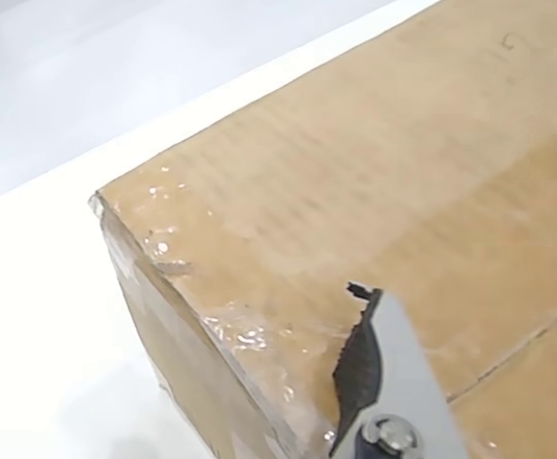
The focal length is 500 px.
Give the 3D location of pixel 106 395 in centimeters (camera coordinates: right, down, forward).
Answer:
(-10.0, 10.1, 28.3)

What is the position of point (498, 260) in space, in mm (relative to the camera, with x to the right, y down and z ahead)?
(48, 7, 131)

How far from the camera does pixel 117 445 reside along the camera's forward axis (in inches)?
10.38

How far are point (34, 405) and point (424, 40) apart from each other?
273 millimetres

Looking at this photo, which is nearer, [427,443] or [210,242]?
[427,443]

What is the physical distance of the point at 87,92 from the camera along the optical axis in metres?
1.651

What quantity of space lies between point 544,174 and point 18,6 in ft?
8.187

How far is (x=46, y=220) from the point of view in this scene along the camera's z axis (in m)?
0.369

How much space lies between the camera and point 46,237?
14.08 inches

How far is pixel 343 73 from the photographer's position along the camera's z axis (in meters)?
0.174

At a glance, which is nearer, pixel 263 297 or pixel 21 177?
pixel 263 297

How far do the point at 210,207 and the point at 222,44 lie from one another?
180.0 centimetres

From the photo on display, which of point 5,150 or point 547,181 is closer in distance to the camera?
point 547,181

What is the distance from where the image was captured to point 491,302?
12.4 cm

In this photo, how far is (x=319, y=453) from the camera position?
99mm

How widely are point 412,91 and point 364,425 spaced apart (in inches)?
4.59

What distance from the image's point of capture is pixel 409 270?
0.127 metres
